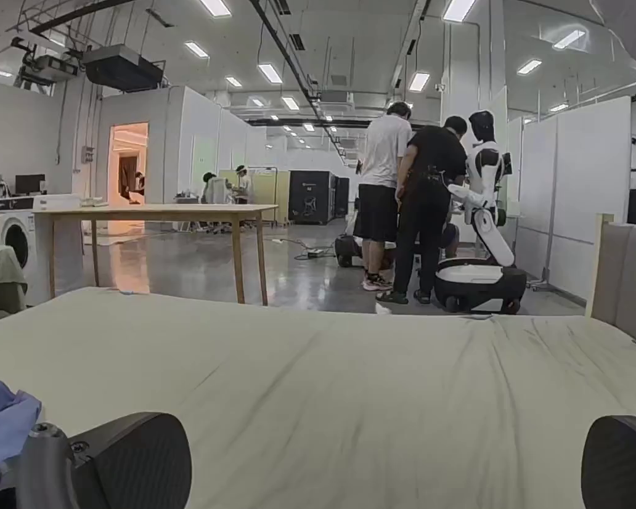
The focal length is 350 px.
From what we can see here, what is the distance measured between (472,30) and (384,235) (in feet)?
15.658

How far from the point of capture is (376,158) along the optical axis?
10.127ft

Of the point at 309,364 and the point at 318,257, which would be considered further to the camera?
the point at 318,257

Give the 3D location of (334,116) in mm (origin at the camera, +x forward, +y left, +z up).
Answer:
(8081, -312, 3330)

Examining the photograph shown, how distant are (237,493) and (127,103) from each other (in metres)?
8.398

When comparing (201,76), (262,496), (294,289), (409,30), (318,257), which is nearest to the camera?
(262,496)

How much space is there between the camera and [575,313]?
2.203 metres

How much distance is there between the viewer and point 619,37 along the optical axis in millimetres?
799

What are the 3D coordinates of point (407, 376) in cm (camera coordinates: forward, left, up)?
(68.7, -18.0, -25.7)

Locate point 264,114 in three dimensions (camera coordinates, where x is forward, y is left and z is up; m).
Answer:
(7.983, 1.370, 3.325)

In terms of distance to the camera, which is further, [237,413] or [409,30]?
[409,30]

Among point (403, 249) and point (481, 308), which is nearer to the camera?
point (481, 308)

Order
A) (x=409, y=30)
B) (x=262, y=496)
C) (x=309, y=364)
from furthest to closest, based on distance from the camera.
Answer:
1. (x=409, y=30)
2. (x=309, y=364)
3. (x=262, y=496)

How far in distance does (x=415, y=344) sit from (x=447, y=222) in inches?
80.47

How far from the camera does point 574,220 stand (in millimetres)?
2481

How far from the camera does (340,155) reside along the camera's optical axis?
792.0cm

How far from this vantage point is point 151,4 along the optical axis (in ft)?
18.935

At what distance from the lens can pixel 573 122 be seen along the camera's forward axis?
2.419 metres

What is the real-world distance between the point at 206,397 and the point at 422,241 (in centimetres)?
229.0

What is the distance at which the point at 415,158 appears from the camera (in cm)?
244.4

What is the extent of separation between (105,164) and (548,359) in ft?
27.960

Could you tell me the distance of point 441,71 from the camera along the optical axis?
621.4cm

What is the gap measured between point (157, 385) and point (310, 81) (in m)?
8.691
